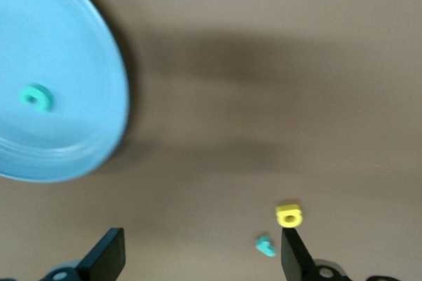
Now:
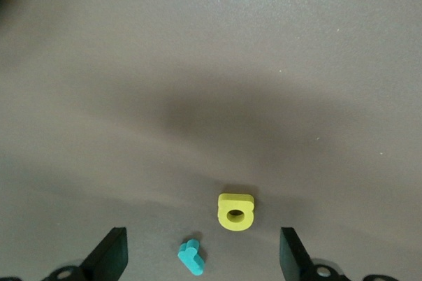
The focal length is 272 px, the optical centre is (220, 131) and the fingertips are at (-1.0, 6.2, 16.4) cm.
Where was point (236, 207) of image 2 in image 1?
[289, 214]
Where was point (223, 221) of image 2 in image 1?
[281, 223]
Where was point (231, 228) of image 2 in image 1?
[288, 226]
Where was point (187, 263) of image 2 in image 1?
[263, 250]
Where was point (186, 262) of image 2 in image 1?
[263, 250]
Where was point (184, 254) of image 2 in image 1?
[260, 245]
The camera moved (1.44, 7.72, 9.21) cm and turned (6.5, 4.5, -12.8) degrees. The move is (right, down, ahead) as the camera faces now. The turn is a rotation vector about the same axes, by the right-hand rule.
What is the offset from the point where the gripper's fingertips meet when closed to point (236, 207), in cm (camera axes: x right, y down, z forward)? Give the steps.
Match in image 1: (289, 214)
Lens distortion: small
Corrected for the turn = (289, 214) rotated by (-6.5, -4.5, 12.8) degrees = (245, 259)
Disparity in y = 259 - 207 = 52 px
Pixels from centre = 259 - 131 = 128 px
Depth = (focal length * move down - pixels from centre * move ahead) / disparity = (272 * 7.72 - 128 * 9.21) / 52 = (2099.84 - 1178.88) / 52 = 920.96 / 52 = 17.7 cm
Right of the camera = (x - centre x) * depth / focal length = (236 - 220) * 17.7 / 272 = 1.0 cm
Down from the camera = (y - centre y) * depth / focal length = (207 - 131) * 17.7 / 272 = 4.9 cm
From the fingertips = (right, down, depth) - fingertips = (1.0, 4.9, 17.7) - (-1.0, 6.2, 16.4) = (2.0, -1.3, 1.3) cm
Between the fingers? maybe
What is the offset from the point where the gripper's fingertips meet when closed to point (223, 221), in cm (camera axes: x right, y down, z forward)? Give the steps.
Match in image 1: (281, 223)
Lens distortion: small
Corrected for the turn = (281, 223) rotated by (-6.5, -4.5, 12.8) degrees = (235, 267)
Disparity in y = 267 - 221 = 46 px
Pixels from centre = 267 - 131 = 136 px
Depth = (focal length * move down - pixels from centre * move ahead) / disparity = (272 * 7.72 - 136 * 9.21) / 46 = (2099.84 - 1252.56) / 46 = 847.28 / 46 = 18.4 cm
Right of the camera = (x - centre x) * depth / focal length = (223 - 220) * 18.4 / 272 = 0.2 cm
Down from the camera = (y - centre y) * depth / focal length = (221 - 131) * 18.4 / 272 = 6.1 cm
From the fingertips = (right, down, depth) - fingertips = (0.2, 6.1, 18.4) - (-1.0, 6.2, 16.4) = (1.2, -0.1, 2.0) cm
Between the fingers? no
